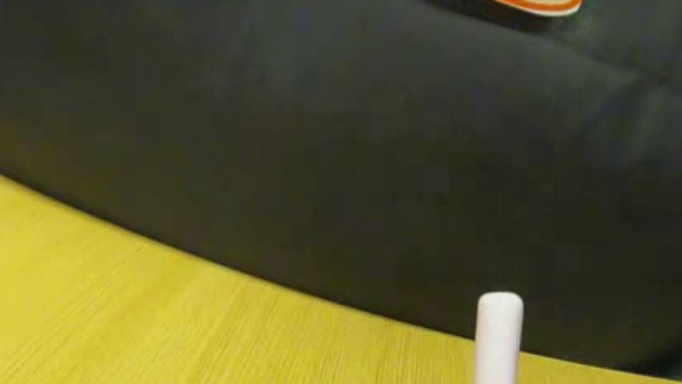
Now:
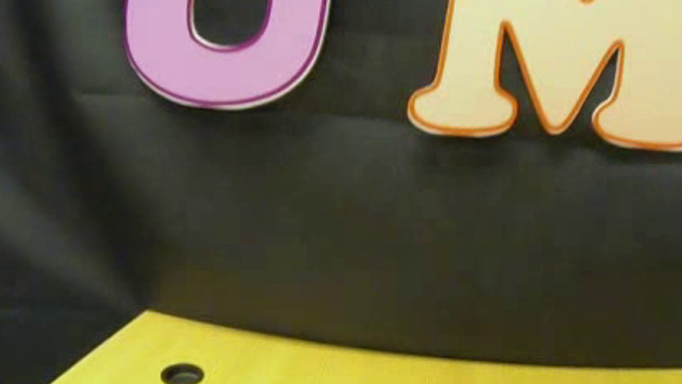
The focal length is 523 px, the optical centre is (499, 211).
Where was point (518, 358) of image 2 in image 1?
[266, 272]
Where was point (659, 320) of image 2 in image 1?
[464, 266]
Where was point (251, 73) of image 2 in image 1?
out of view
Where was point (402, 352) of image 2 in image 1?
[126, 230]
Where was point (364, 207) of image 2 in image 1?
[108, 26]
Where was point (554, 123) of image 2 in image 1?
out of view
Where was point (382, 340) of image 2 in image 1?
[106, 210]
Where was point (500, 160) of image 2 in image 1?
out of view
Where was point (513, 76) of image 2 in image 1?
out of view
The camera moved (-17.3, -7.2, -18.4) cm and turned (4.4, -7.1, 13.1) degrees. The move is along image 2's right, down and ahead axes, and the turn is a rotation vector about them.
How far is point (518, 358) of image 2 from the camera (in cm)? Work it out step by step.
Same point in image 1: (266, 272)
Lens distortion: too large to triangulate
Depth ≈ 67.7 cm
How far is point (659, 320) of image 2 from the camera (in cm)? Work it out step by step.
Same point in image 1: (464, 266)
Lens distortion: too large to triangulate
Depth ≈ 68.4 cm
